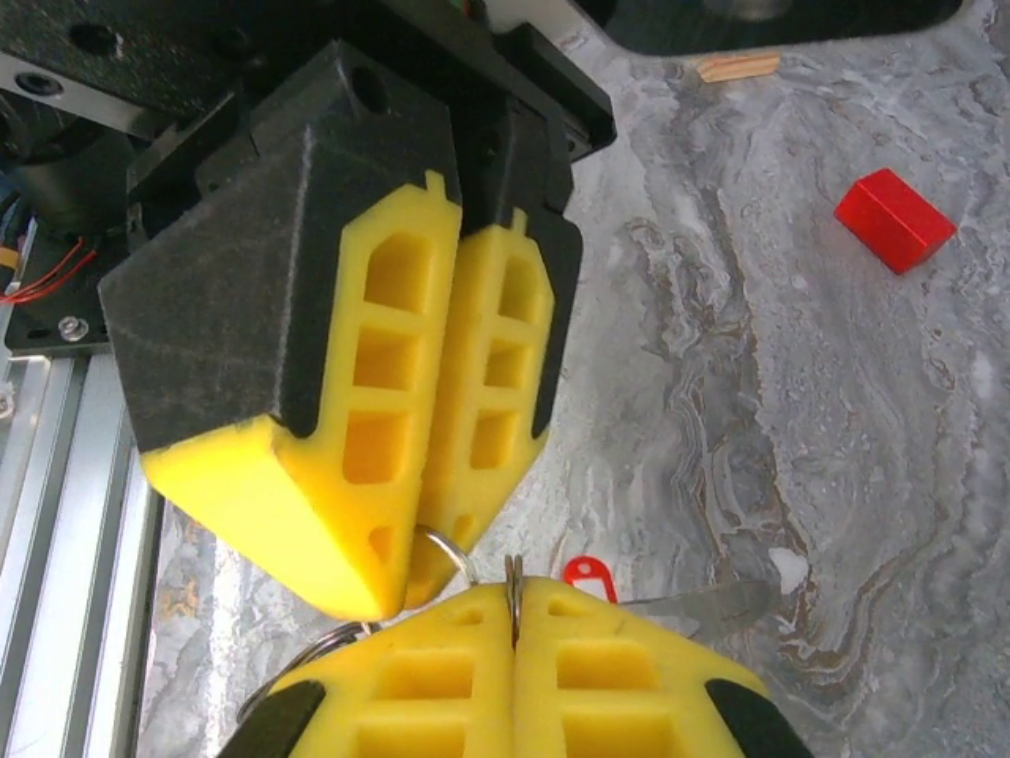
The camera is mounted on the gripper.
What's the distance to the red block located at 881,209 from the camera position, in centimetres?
37.8 cm

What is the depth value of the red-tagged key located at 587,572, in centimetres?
28.7 cm

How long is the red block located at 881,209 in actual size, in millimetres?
63 mm

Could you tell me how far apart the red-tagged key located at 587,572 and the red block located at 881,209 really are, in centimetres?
29.0 cm

